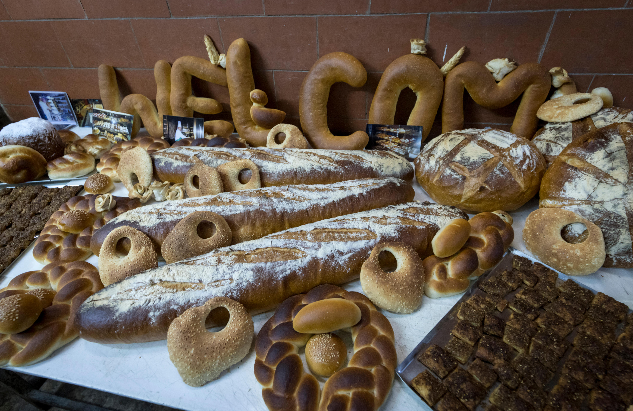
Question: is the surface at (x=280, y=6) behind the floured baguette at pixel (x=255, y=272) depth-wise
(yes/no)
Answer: yes

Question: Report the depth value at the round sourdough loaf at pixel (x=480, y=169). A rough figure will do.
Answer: 77 cm

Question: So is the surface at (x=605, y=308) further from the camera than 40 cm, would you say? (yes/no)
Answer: yes

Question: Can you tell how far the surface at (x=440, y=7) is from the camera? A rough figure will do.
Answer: 89 cm

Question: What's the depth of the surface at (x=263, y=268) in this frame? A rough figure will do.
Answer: 61 cm

